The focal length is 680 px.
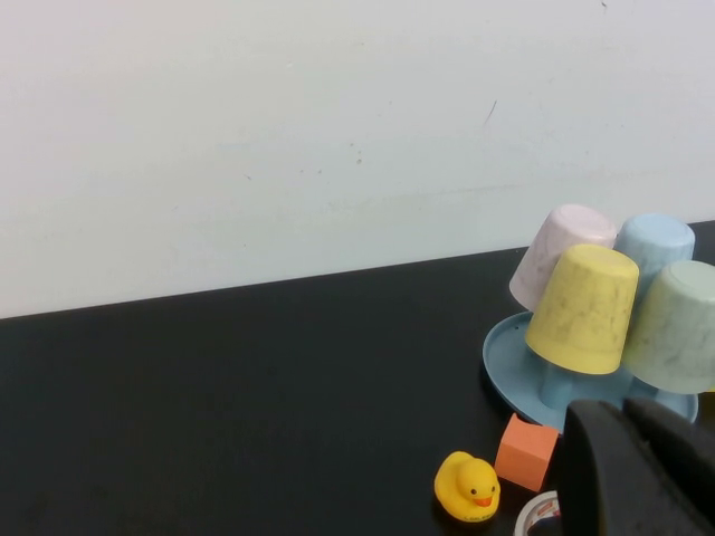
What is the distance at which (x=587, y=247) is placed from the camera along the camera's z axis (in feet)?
1.791

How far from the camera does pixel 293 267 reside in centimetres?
72.6

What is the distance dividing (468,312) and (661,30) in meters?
0.396

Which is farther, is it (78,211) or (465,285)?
(465,285)

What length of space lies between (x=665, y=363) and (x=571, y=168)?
1.176 ft

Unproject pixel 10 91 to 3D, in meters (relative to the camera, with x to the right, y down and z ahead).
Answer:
(-0.265, -0.139, 0.519)

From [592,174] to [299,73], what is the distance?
1.388 ft

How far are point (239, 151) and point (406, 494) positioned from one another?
1.107 feet

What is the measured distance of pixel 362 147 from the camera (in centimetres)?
68.4

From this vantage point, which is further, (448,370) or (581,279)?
(448,370)

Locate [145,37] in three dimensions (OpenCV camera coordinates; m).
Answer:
(-0.169, -0.188, 0.541)

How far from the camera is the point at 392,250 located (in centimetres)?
77.4

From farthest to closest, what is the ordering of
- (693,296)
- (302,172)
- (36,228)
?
(302,172) → (36,228) → (693,296)

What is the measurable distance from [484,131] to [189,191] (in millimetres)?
323

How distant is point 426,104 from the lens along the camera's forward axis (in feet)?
2.262

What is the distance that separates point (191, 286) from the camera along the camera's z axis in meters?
0.682

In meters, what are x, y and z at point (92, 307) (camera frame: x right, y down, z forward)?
(-0.250, 0.031, 0.640)

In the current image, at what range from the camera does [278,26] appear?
0.582 metres

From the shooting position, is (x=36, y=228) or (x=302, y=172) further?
(x=302, y=172)

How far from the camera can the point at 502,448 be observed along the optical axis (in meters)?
0.500

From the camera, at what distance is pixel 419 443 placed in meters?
0.533

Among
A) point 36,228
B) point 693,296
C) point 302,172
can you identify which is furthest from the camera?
point 302,172

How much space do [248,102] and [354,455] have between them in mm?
319
